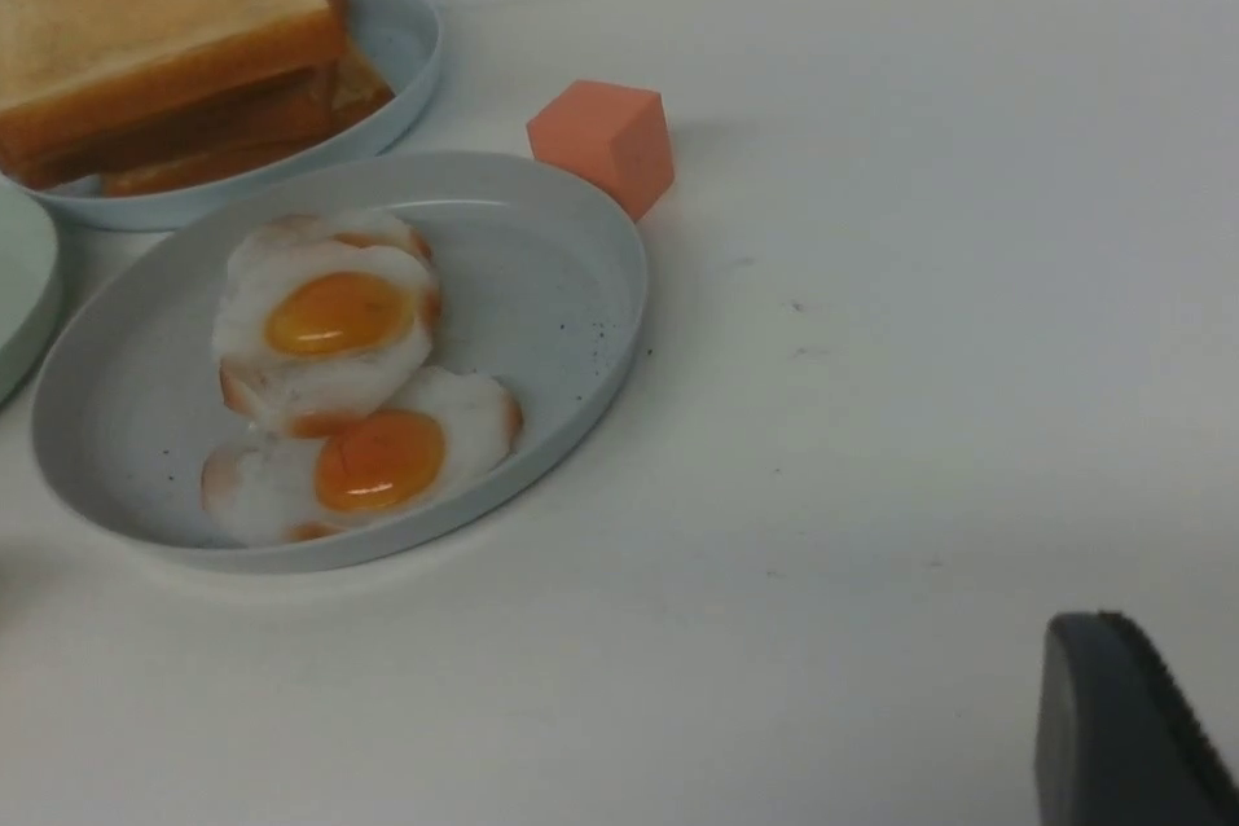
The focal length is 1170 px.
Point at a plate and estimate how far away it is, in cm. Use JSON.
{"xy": [537, 245], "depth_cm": 41.3}
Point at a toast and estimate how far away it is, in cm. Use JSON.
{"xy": [175, 25], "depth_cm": 44.8}
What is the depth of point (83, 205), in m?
0.443
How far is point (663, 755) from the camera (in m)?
0.267
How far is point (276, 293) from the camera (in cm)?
38.3
